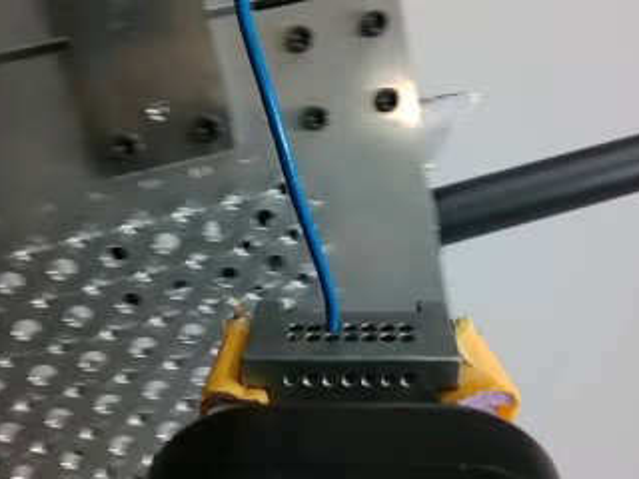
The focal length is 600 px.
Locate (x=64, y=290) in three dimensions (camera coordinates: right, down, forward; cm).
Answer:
(-10.0, 2.0, 24.1)

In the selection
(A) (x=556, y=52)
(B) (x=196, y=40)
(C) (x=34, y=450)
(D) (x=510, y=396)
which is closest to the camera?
(D) (x=510, y=396)

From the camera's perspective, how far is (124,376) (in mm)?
254

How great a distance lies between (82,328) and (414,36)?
0.627 feet

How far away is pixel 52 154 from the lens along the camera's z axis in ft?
0.758

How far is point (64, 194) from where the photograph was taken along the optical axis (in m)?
0.234

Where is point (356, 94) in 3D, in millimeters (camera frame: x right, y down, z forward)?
(15, -58, 244)

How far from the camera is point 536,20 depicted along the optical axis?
28.7 centimetres

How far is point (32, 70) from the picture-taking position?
22.4 cm

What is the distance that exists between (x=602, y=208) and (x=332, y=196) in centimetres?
15.2

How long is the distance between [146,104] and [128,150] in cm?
1.8

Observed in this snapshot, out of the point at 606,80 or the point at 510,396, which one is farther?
the point at 606,80

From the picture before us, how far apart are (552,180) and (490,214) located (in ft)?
0.120

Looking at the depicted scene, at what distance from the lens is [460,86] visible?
0.934 feet

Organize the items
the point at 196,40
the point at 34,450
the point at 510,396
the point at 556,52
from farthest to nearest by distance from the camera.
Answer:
the point at 556,52
the point at 34,450
the point at 196,40
the point at 510,396

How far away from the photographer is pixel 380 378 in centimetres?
10.9

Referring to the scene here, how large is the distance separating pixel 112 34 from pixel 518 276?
0.219 meters

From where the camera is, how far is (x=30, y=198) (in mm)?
233

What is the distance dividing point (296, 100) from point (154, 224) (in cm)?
7.5

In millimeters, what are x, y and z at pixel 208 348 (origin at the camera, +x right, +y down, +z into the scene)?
(-47, 46, 256)

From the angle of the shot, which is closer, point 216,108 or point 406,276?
point 216,108

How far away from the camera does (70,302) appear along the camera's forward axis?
243mm

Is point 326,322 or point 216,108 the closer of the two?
point 326,322
